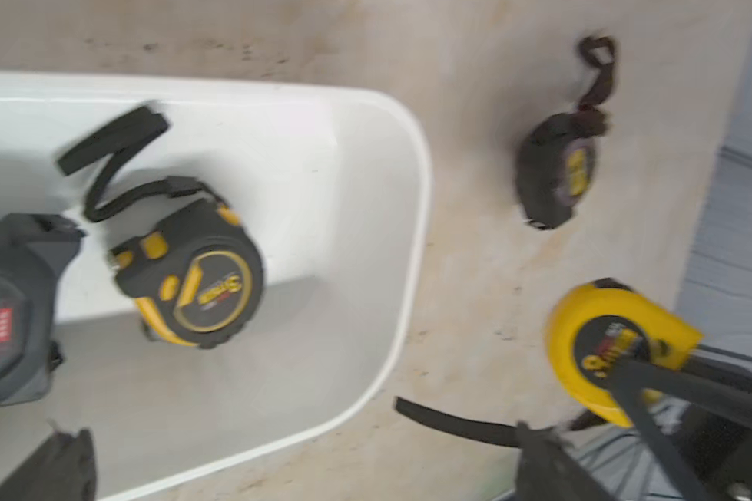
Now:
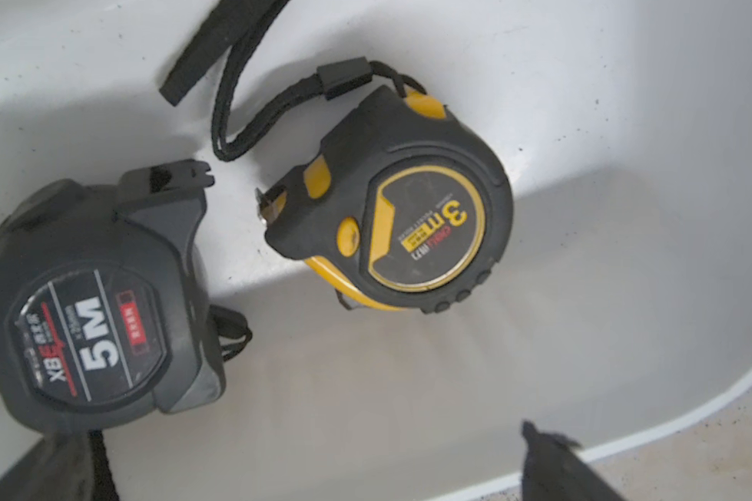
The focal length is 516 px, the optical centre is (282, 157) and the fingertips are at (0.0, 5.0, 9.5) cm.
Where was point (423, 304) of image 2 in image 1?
[201, 341]
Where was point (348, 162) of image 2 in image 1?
[180, 239]
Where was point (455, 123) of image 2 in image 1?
[242, 231]
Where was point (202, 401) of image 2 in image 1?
[27, 398]
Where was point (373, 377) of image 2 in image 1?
[150, 394]
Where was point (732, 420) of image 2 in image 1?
[356, 461]
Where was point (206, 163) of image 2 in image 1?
[72, 221]
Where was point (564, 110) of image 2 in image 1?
[297, 238]
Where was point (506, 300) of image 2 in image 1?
[243, 352]
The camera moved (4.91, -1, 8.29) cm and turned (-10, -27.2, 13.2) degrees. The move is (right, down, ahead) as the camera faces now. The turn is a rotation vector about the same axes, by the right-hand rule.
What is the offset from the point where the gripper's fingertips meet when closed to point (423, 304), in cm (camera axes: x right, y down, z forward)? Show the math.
In image 1: (201, 341)
Lens distortion: small, but non-square pixels can throw off triangulation
Estimated depth ≈ 15.4 cm
Right of the camera ≈ 4.2 cm
Down from the camera ≈ 4.1 cm
From the fingertips = (right, down, depth) − fingertips = (4.2, 4.1, 15.4) − (0.0, 5.0, 9.5) = (4.2, -0.9, 5.9) cm
Between the fingers? no
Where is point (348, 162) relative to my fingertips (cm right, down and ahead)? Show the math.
In image 1: (180, 239)
Lens distortion: small
Corrected for the turn = (180, 239) rotated by (10, 27.2, -13.2) degrees = (440, 141)
Shift in x = 440 − 348 = 92 px
Pixels from centre = 440 − 282 = 158 px
Depth = (focal length × move right − pixels from centre × move ahead) ÷ shift = (516 × 4.91 − 158 × 8.29) ÷ 92 = (2533.56 − 1309.82) ÷ 92 = 1223.74 ÷ 92 = 13.3 cm
Right of the camera = (x − centre x) × depth ÷ focal length = (348 − 282) × 13.3 ÷ 516 = 1.7 cm
Down from the camera = (y − centre y) × depth ÷ focal length = (162 − 157) × 13.3 ÷ 516 = 0.1 cm
From the fingertips = (right, down, depth) − fingertips = (1.7, 0.1, 13.3) − (0.0, 5.0, 9.5) = (1.7, -4.9, 3.8) cm
Between the fingers? no
